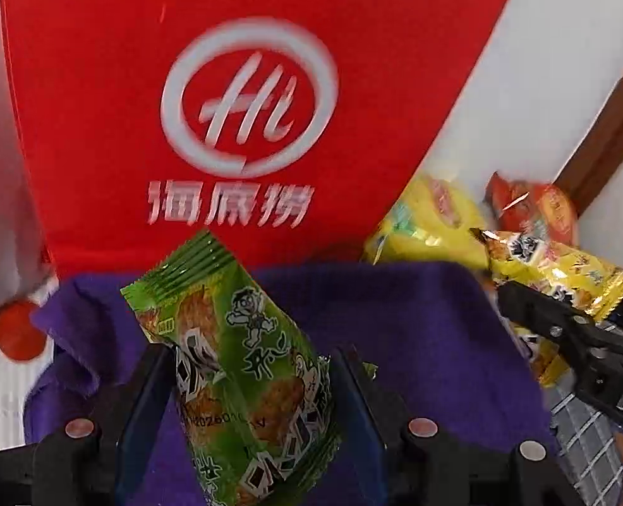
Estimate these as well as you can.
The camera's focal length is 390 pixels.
Operator: How much deeper does the point at column 259, row 493 sit in the image than the point at column 89, row 475? Use a full sentence.
Robot: Along the optical axis, the point at column 259, row 493 lies beyond the point at column 89, row 475 by 3.2 centimetres.
Operator: Let me know the depth of the point at column 186, row 304. Use a full sentence.
Robot: The camera is separated from the point at column 186, row 304 by 10.4 centimetres.
Operator: Between the point at column 435, row 210 and the point at column 89, row 475, how far is it? Use a full sentence.
Robot: distance from the point at column 89, row 475 to the point at column 435, row 210 is roughly 36.0 centimetres
Operator: camera to the point at column 266, row 447 longer than camera to the point at column 435, row 210? Yes or no?
Robot: No.
Operator: How far into the scene is the point at column 253, row 188, counting from the camera? Use a full sentence.
Robot: The estimated depth of the point at column 253, row 188 from the camera is 21.4 centimetres.
Operator: What depth would a depth sensor at the camera report for the point at column 417, row 438? Use a full sentence.
Robot: The z-distance from the camera to the point at column 417, row 438 is 7.2 centimetres.
Operator: How far off is the point at column 186, row 304 from the point at column 266, row 447? Use a full sentence.
Robot: Measured in 3D, the distance from the point at column 266, row 447 to the point at column 186, row 304 is 4.5 centimetres.
